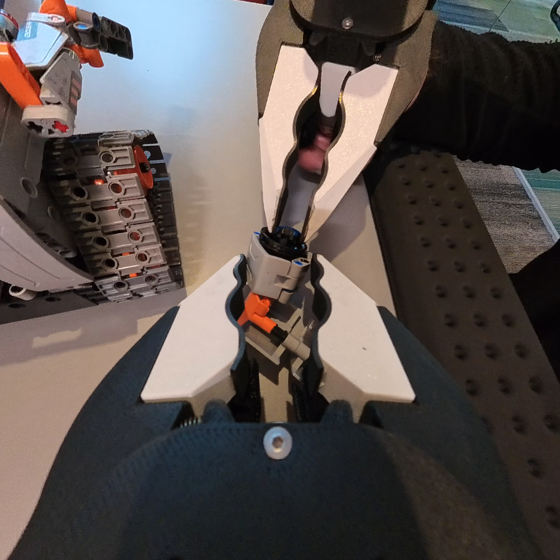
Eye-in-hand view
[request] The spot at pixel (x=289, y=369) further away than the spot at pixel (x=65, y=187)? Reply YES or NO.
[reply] YES
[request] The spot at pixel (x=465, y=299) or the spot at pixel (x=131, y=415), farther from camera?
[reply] the spot at pixel (x=465, y=299)
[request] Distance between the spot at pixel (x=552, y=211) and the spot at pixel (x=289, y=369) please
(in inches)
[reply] 85.7 inches
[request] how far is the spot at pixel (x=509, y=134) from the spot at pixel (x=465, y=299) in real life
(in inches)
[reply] 7.0 inches
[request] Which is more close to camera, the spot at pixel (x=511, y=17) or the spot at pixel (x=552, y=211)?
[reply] the spot at pixel (x=552, y=211)
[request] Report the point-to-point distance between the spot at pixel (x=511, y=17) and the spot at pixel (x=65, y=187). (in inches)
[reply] 162.7 inches
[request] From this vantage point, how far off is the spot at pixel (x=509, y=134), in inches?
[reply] 8.8 inches
